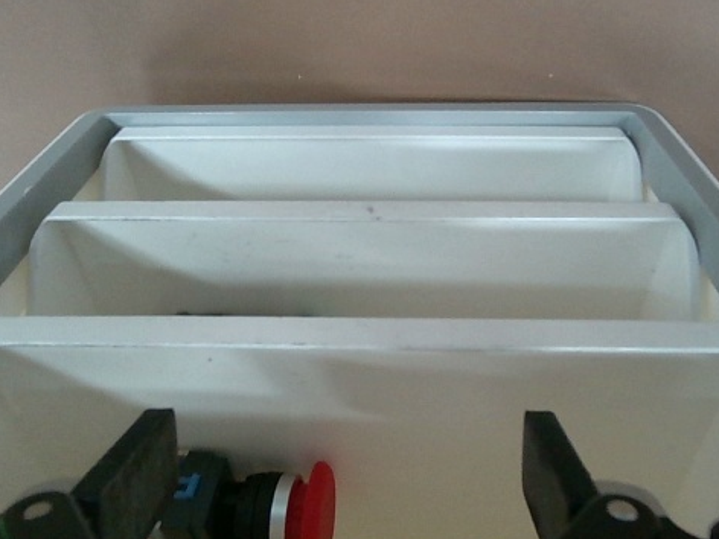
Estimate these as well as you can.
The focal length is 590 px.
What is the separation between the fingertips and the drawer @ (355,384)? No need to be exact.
The drawer @ (355,384) sits 28 millimeters from the gripper's fingertips.
